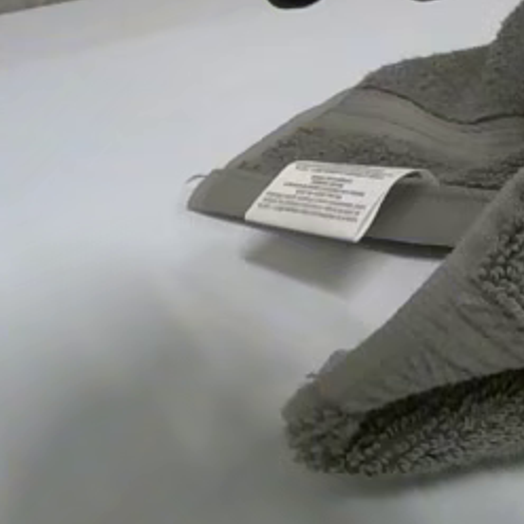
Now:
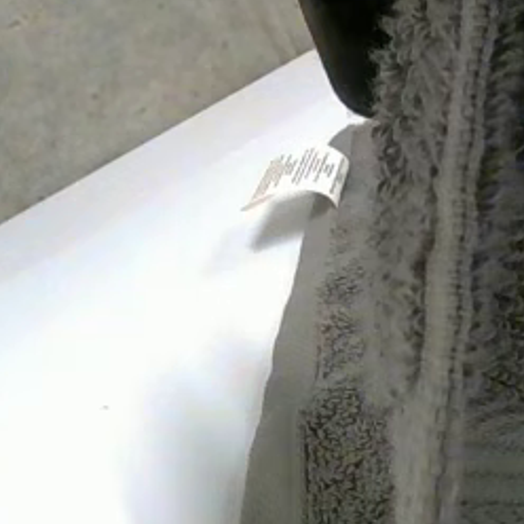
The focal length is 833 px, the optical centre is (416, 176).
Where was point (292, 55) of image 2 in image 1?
[40, 2]
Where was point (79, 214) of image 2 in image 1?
out of view
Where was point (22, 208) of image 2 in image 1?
out of view
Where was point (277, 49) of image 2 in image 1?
out of view
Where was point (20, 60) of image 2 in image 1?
out of view
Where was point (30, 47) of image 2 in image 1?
out of view
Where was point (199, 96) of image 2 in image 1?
out of view
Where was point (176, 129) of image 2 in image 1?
out of view
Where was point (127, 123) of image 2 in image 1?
out of view
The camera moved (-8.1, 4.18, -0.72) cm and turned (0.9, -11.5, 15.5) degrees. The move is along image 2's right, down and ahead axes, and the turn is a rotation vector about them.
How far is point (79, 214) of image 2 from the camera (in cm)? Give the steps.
Same point in image 1: out of view, so can't triangulate
Estimated depth: about 56.9 cm
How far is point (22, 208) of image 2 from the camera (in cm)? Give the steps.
Same point in image 1: out of view, so can't triangulate
Estimated depth: about 62.0 cm
